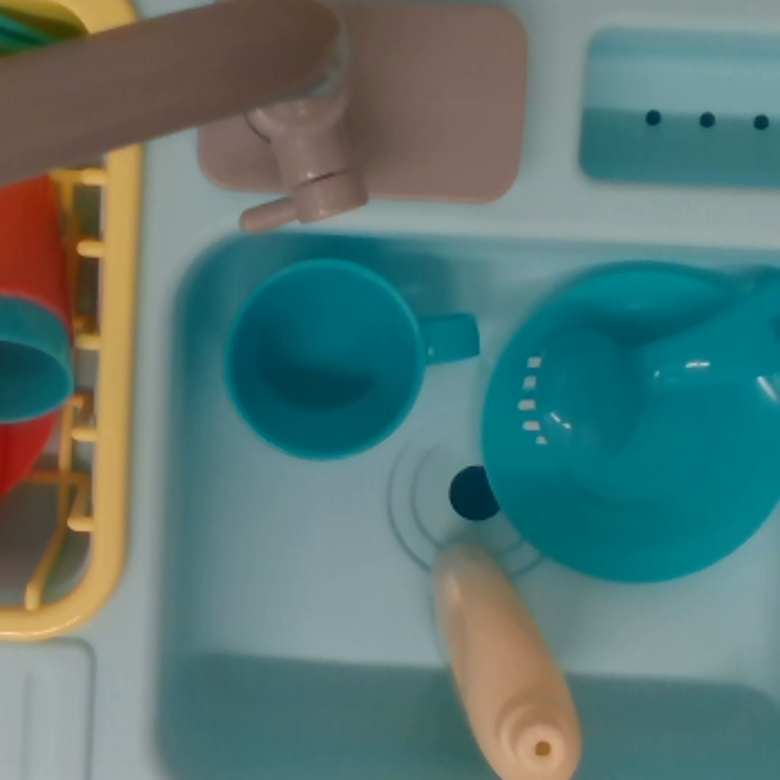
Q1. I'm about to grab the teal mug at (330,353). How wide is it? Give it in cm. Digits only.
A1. 5.7

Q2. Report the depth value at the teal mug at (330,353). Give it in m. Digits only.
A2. 0.434

